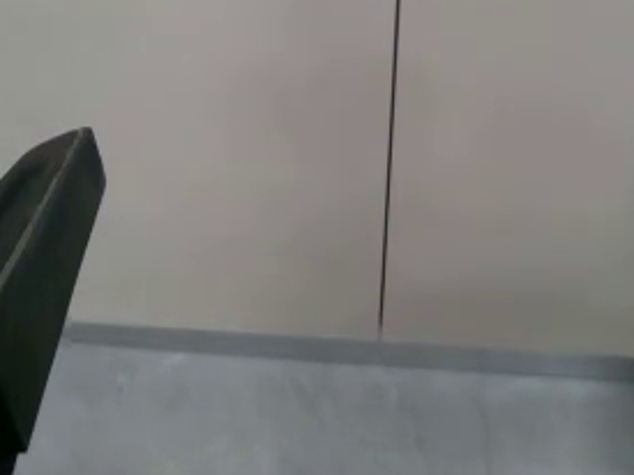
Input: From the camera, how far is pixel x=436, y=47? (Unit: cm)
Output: I'd say 56.7cm.
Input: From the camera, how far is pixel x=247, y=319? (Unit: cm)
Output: I'd say 84.2cm.
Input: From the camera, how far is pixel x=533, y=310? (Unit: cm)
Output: I'd say 78.1cm.
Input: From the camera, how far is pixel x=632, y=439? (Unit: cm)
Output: I'd say 88.5cm.
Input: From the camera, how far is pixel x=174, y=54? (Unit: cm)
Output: I'd say 59.7cm.
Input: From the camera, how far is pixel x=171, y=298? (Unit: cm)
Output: I'd say 82.7cm.
